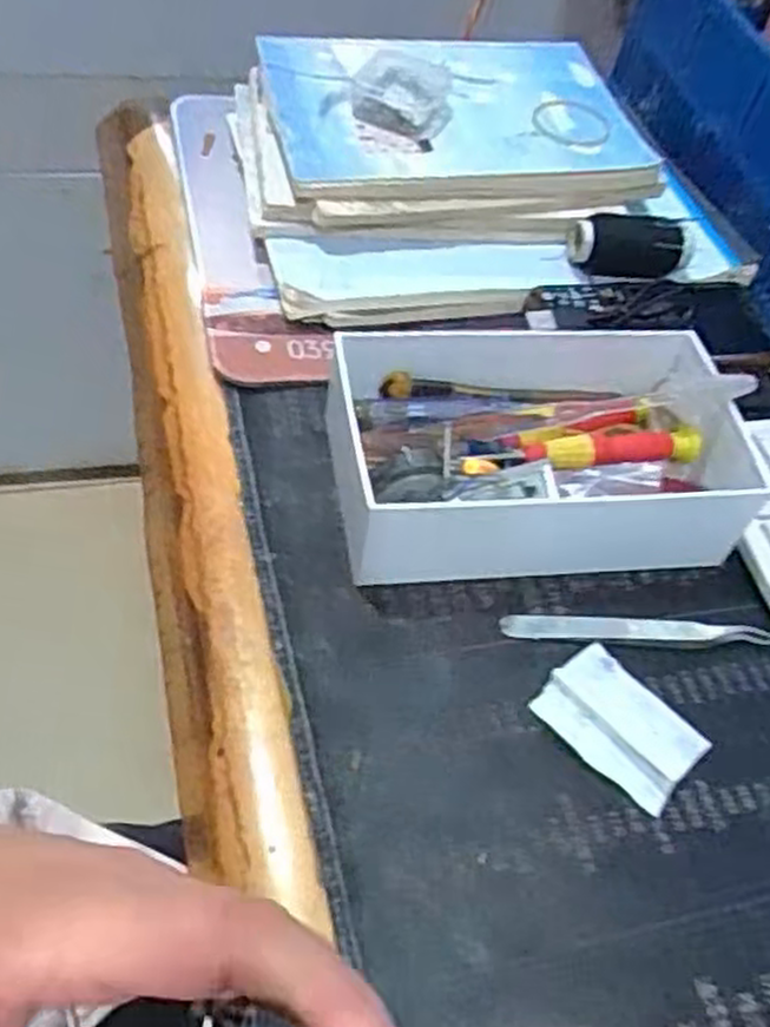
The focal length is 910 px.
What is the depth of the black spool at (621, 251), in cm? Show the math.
Edges: (567, 244), (687, 250)
Physical span ~ 6.3 cm
Span in pixels = sqrt((687 - 567)**2 + (250 - 244)**2) = 120 px
Depth = focal length * physical span / span in pixels = 910 * 6.3 / 120 = 47.8 cm
